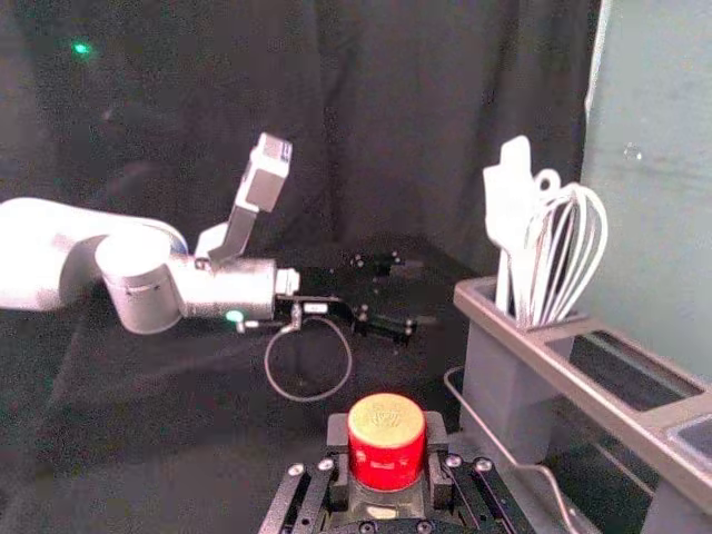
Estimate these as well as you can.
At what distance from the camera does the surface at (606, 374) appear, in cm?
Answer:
about 47.4 centimetres
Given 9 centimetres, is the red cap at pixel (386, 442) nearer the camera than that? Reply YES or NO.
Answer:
NO
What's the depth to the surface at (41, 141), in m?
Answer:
about 0.677 metres
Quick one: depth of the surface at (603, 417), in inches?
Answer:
about 8.0 inches
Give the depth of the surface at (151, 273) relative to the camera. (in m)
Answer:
about 0.366 metres
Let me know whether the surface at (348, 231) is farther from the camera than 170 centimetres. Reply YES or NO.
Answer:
NO
